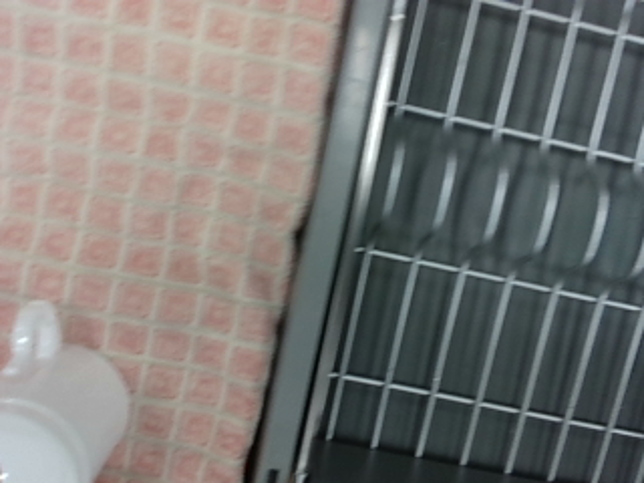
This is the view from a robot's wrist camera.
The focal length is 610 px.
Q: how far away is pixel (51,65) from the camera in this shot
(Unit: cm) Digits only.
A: 31.2
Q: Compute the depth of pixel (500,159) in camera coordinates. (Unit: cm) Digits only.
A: 40.0
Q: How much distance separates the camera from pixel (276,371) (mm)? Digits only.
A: 329
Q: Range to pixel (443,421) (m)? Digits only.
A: 0.412
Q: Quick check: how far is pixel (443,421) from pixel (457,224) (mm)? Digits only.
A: 132
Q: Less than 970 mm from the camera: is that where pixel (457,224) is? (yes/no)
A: Yes.
